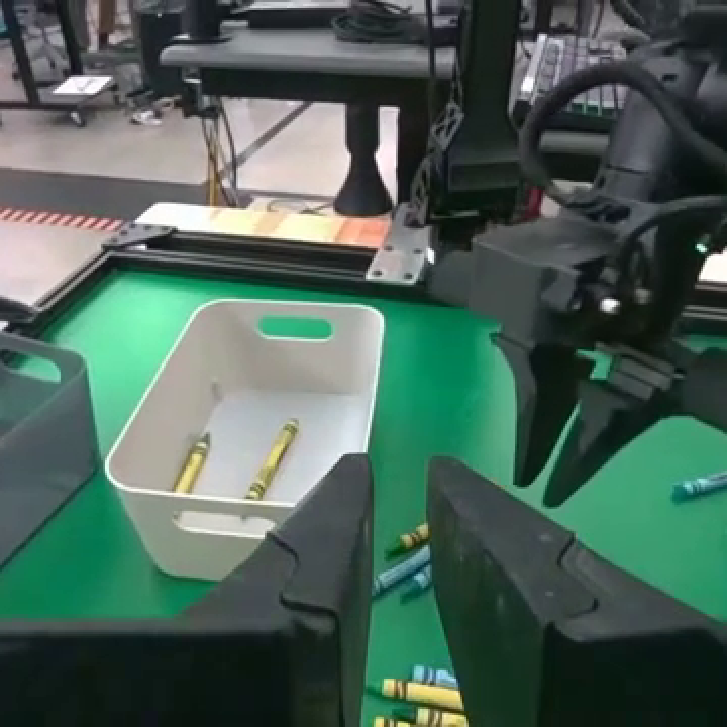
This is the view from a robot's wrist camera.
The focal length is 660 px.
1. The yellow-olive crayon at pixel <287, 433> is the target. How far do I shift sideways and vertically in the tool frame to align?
left 50 millimetres and down 149 millimetres
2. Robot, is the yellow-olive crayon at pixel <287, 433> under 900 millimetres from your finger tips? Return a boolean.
true
